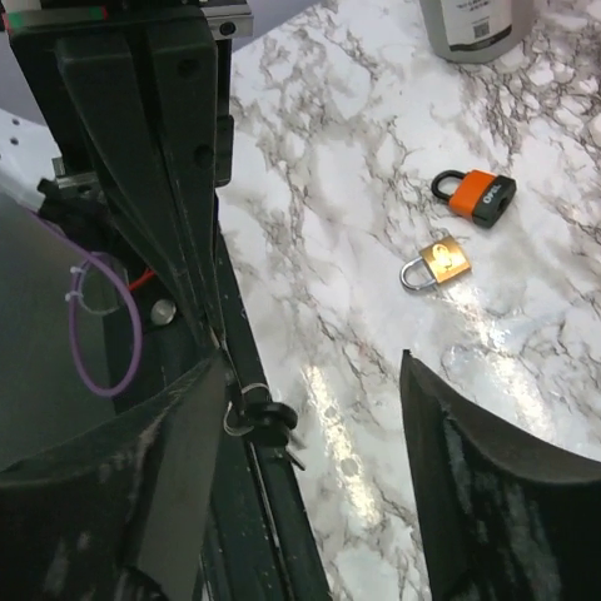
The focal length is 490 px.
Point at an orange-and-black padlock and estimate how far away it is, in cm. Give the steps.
Location: (483, 194)
Edge pixels: (458, 214), (483, 172)
Apparent span = √((483 - 458)² + (214 - 172)²) = 49 px
Physical span ≈ 4.3 cm
Depth = focal length · physical span / apparent span = 490 · 4.3 / 49 = 43.0 cm
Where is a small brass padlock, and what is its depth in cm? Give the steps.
Location: (442, 257)
Edge pixels: (402, 282), (462, 250)
Apparent span = √((462 - 402)² + (282 - 250)²) = 68 px
Physical span ≈ 5.9 cm
Depth = focal length · physical span / apparent span = 490 · 5.9 / 68 = 42.5 cm
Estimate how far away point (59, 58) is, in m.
0.147
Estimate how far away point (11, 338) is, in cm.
57.8
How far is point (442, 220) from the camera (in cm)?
44.9
